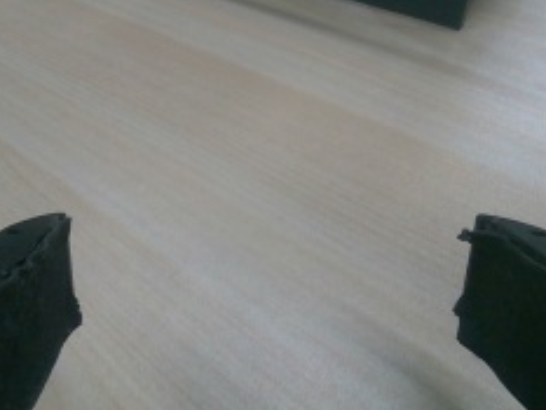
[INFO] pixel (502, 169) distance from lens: 16 cm.
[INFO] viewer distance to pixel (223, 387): 12 cm.
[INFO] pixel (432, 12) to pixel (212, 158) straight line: 11 cm.
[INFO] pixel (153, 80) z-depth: 19 cm.
